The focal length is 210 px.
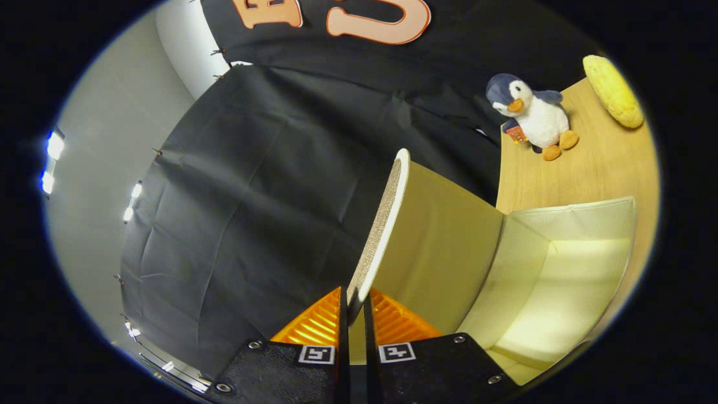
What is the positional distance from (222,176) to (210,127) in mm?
369

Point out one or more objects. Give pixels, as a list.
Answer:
- plush penguin (531,115)
- cream storage box (553,270)
- wooden table (586,166)

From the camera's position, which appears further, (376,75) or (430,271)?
(376,75)

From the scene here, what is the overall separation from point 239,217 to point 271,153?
0.351 meters

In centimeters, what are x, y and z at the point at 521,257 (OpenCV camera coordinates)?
(20.4, 7.9, 20.0)

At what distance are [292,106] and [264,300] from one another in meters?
0.987

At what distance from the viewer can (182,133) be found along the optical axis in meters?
0.814

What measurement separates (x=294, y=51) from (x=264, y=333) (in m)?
1.411

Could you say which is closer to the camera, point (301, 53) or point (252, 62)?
point (301, 53)

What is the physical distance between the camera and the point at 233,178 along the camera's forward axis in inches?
31.78

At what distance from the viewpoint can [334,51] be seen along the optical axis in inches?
25.30

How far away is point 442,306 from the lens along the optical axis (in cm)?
19.5

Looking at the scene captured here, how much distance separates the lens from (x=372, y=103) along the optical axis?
32.73 inches

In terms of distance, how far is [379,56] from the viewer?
61.8cm

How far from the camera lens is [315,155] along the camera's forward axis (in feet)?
2.854

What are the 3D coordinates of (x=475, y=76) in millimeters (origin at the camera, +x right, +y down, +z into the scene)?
(404, -493, 523)

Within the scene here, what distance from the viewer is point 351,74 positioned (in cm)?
78.3

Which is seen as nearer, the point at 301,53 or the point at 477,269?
the point at 477,269
